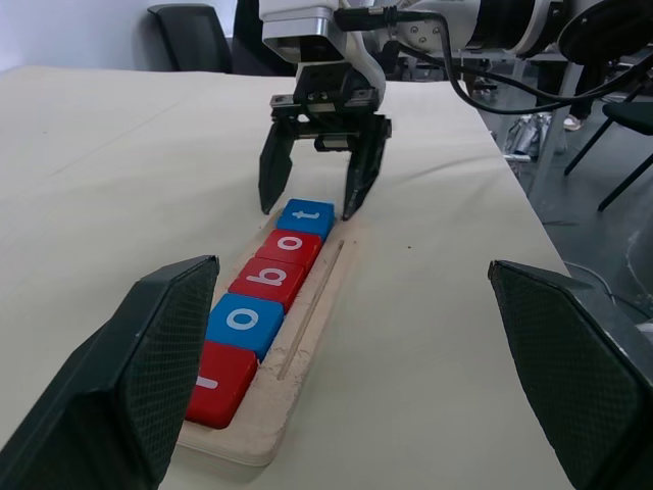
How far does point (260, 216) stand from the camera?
0.854 ft

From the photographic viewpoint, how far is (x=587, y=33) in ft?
0.857

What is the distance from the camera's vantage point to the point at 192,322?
0.083 meters

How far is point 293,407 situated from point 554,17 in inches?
11.76

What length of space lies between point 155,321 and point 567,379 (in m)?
0.070

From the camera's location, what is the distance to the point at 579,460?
2.60 inches

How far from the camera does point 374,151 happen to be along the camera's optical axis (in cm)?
25.2

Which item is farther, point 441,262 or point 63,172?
point 63,172

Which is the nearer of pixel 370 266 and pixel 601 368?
pixel 601 368

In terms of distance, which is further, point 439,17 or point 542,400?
point 439,17

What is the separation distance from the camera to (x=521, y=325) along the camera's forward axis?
0.085 meters

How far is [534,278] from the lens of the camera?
8.2cm

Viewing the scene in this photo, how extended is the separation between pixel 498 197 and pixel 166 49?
3.346ft

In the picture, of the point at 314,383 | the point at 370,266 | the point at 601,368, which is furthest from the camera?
the point at 370,266

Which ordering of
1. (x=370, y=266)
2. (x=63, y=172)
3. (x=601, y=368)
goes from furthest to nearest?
(x=63, y=172)
(x=370, y=266)
(x=601, y=368)

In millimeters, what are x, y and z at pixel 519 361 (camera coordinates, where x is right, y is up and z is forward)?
(41, -24, 85)

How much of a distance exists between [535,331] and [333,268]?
13.5cm

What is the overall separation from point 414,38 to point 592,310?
24.8 centimetres

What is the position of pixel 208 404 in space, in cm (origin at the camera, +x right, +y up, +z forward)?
(-3.7, -5.0, 12.6)

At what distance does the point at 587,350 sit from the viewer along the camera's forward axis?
64 mm

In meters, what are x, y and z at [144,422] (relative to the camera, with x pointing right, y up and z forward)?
(-0.028, -0.027, 0.061)

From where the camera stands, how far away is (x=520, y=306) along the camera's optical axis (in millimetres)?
86

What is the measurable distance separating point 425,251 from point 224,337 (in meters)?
0.130
